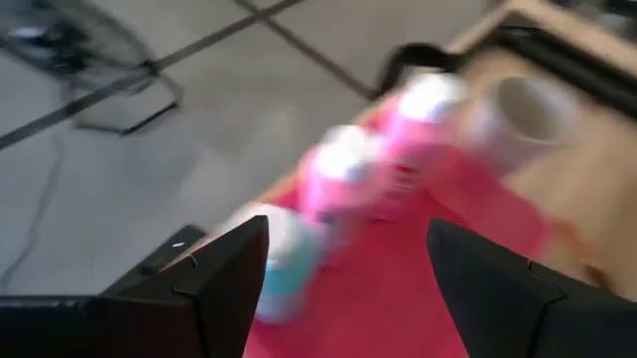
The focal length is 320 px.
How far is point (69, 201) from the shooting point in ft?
3.994

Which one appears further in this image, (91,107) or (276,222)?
(91,107)

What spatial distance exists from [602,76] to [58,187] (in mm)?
1642

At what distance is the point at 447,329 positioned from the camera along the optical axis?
0.286 metres

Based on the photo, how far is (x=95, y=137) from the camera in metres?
1.374

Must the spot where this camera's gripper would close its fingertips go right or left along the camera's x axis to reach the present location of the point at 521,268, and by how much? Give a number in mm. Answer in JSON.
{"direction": "right", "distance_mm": 34}

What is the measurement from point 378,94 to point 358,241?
0.261 metres

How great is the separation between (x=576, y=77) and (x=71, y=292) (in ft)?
4.706

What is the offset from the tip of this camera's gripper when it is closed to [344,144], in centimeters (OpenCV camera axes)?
(0.3, -3.9, 6.5)

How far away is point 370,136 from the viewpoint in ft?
0.588

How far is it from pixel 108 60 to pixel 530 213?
140.3 centimetres

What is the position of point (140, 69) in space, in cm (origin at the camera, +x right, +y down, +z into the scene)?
(-66.8, -42.0, 118.8)

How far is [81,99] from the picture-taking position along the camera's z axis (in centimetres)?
146.6

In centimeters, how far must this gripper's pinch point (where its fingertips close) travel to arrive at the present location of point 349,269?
20.7

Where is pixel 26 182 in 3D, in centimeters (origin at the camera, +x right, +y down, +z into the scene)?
(-114.5, 0.2, 124.1)

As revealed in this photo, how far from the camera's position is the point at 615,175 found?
391mm

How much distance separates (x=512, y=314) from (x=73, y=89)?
1925 millimetres

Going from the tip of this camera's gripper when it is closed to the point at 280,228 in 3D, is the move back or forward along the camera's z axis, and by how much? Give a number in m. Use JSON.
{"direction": "forward", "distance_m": 0.037}

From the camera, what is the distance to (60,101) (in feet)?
4.784

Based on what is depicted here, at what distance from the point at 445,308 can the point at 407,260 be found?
54mm

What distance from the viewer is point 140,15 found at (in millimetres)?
1844

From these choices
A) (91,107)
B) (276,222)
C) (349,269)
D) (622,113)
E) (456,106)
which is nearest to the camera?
(276,222)

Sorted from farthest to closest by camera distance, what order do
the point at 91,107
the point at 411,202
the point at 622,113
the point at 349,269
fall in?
the point at 91,107
the point at 622,113
the point at 411,202
the point at 349,269

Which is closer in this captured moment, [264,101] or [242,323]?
[242,323]

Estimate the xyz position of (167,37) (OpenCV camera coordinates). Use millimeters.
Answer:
(-843, -799, 1763)

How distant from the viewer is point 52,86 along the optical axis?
4.936ft

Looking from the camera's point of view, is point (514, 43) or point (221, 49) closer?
point (514, 43)
